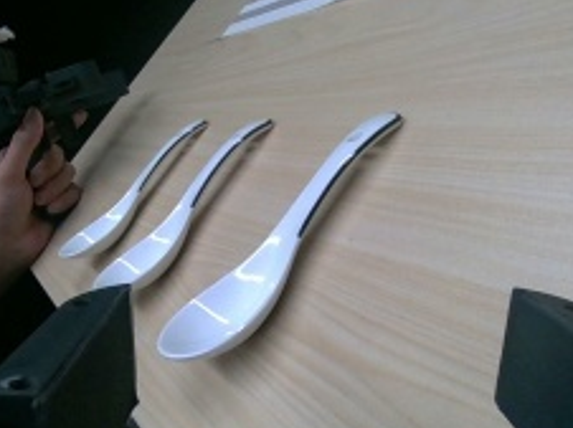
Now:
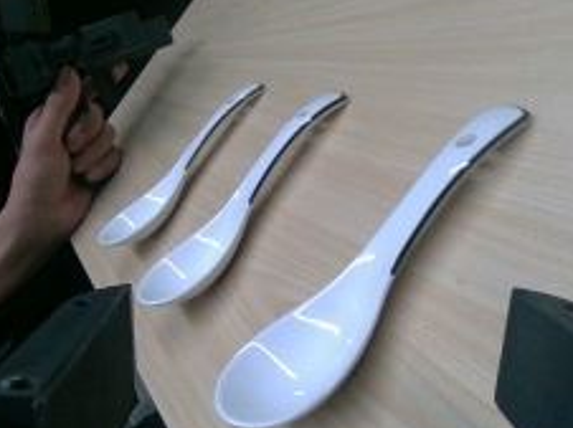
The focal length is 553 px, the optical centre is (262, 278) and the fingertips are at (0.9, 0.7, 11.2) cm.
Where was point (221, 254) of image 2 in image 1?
[169, 248]
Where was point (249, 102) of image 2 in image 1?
[194, 135]
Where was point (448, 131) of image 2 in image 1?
[343, 135]
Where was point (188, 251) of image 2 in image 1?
[141, 250]
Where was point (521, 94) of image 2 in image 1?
[398, 105]
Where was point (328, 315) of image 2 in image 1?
[251, 273]
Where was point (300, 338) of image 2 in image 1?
[231, 291]
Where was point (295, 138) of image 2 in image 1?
[229, 155]
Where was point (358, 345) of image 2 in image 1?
[273, 289]
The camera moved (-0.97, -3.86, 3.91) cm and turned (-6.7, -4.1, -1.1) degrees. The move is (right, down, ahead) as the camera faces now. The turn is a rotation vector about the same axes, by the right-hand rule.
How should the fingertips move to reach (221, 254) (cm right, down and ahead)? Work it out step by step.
In image 1: (169, 248)
Lens distortion: small
With the camera's turn undone = (169, 248) rotated by (6.7, 4.1, 1.1) degrees = (210, 182)
Parallax in y = 182 − 254 = -72 px
Pixels from centre = 182 − 278 = -96 px
Depth = (focal length × move down − pixels from centre × move ahead) / parallax = (553 × (-3.86) − (-96) × 3.91) / (-72) = (-2134.58 − (-375.36)) / (-72) = -1759.22 / (-72) = 24.4 cm
Right of the camera = (x − centre x) × depth / focal length = (221 − 262) × 24.4 / 553 = -1.8 cm
Down from the camera = (y − centre y) × depth / focal length = (254 − 278) × 24.4 / 553 = -1.1 cm
From the fingertips = (right, down, depth) − fingertips = (-1.8, -1.1, 24.4) − (0.9, 0.7, 11.2) = (-2.7, -1.8, 13.2) cm
Between the fingers? no
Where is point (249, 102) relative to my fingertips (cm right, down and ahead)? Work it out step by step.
In image 1: (194, 135)
Lens distortion: small
With the camera's turn undone = (194, 135) rotated by (6.7, 4.1, 1.1) degrees = (236, 64)
Parallax in y = 64 − 102 = -38 px
Pixels from centre = 64 − 278 = -214 px
Depth = (focal length × move down − pixels from centre × move ahead) / parallax = (553 × (-3.86) − (-214) × 3.91) / (-38) = (-2134.58 − (-836.74)) / (-38) = -1297.84 / (-38) = 34.2 cm
Right of the camera = (x − centre x) × depth / focal length = (249 − 262) × 34.2 / 553 = -0.8 cm
Down from the camera = (y − centre y) × depth / focal length = (102 − 278) × 34.2 / 553 = -10.9 cm
From the fingertips = (right, down, depth) − fingertips = (-0.8, -10.9, 34.2) − (0.9, 0.7, 11.2) = (-1.7, -11.6, 23.0) cm
Between the fingers? no
